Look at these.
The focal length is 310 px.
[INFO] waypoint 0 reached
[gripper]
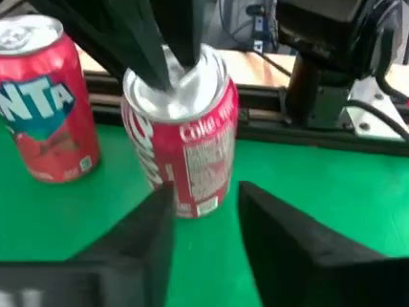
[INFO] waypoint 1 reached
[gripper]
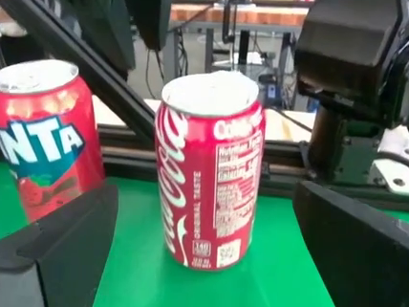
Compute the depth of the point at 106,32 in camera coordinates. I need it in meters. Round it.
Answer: The z-distance from the camera to the point at 106,32 is 0.13 meters.
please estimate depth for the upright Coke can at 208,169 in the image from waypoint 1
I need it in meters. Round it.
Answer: The camera sees the upright Coke can at 208,169 in the image from waypoint 1 at a depth of 0.17 meters.
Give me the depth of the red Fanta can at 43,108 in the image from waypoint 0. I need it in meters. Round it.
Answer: In camera coordinates, the red Fanta can at 43,108 in the image from waypoint 0 has a depth of 0.20 meters.
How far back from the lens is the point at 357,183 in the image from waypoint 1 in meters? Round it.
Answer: The depth at the point at 357,183 in the image from waypoint 1 is 0.27 meters.
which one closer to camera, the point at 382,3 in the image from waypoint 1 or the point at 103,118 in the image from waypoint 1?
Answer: Between the point at 382,3 in the image from waypoint 1 and the point at 103,118 in the image from waypoint 1, the one closer to the camera is the point at 382,3 in the image from waypoint 1.
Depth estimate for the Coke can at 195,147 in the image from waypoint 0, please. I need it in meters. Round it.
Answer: The Coke can at 195,147 in the image from waypoint 0 lies at roughly 0.16 meters from the camera.
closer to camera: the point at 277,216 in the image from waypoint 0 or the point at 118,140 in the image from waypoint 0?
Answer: Of the point at 277,216 in the image from waypoint 0 and the point at 118,140 in the image from waypoint 0, the camera is closer to the point at 277,216 in the image from waypoint 0.
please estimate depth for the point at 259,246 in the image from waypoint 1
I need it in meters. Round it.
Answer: The depth at the point at 259,246 in the image from waypoint 1 is 0.24 meters.
